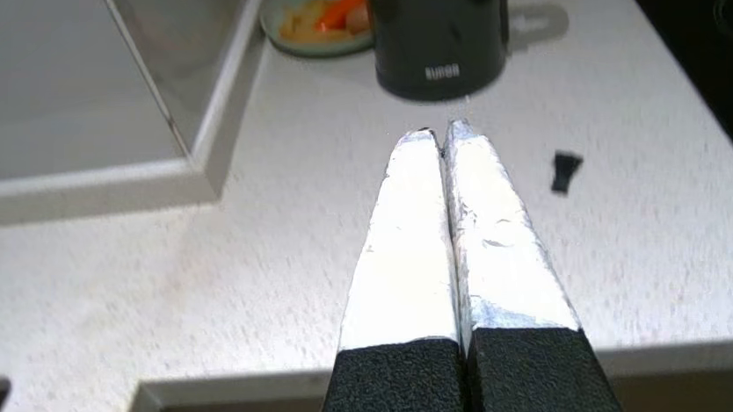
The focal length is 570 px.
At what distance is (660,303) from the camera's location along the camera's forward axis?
1.276 feet

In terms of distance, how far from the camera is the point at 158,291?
473mm

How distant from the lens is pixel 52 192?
0.538 metres

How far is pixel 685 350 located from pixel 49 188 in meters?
0.540

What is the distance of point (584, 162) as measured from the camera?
0.493m

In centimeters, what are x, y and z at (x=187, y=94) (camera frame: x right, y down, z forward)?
(-16.4, -10.3, 52.8)

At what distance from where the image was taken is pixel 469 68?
1.852 ft

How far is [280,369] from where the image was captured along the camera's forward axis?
1.326 feet

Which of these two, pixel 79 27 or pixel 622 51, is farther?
pixel 622 51

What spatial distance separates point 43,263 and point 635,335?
1.593 ft

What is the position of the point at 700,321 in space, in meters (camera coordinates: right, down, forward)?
(0.223, 0.077, 0.375)

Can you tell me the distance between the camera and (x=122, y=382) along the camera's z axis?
0.417 metres

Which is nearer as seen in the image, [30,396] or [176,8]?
[30,396]

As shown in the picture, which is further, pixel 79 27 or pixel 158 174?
pixel 158 174

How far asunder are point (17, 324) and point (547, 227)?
1.413 ft

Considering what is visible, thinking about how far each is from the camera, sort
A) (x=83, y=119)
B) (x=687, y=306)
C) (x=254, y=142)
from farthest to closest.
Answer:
(x=254, y=142) → (x=83, y=119) → (x=687, y=306)

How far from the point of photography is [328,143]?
0.570m

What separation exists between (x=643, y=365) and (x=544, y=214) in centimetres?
13.4

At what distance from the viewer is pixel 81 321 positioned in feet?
1.514

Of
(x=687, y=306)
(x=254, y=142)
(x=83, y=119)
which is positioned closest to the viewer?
(x=687, y=306)

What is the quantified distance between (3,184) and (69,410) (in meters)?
0.254

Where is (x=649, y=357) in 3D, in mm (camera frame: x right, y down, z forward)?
(190, 102, 379)

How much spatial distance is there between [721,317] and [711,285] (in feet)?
0.086
